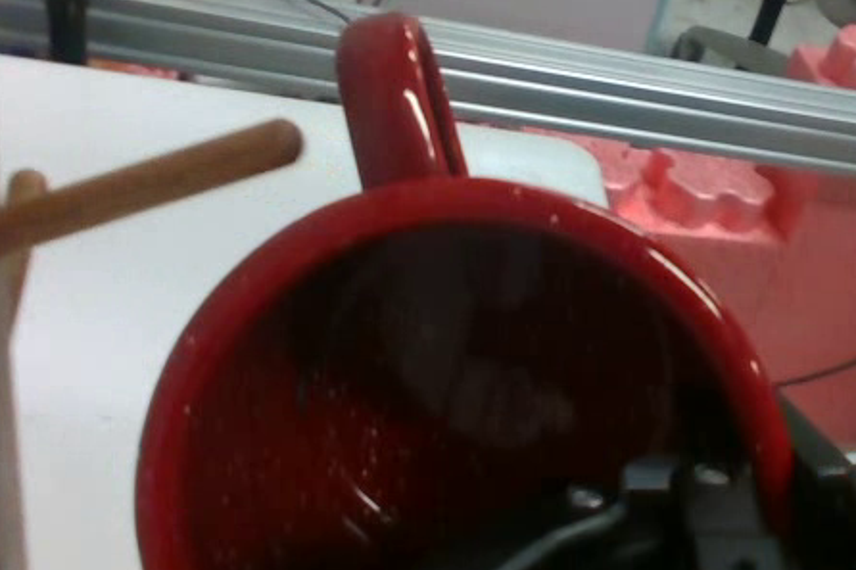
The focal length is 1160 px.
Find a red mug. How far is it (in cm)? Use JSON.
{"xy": [450, 346], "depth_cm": 19.9}
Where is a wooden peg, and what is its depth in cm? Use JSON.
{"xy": [185, 173], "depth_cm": 20.3}
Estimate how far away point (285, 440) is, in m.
0.19
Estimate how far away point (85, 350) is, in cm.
55.8
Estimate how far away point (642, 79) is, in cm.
102.0
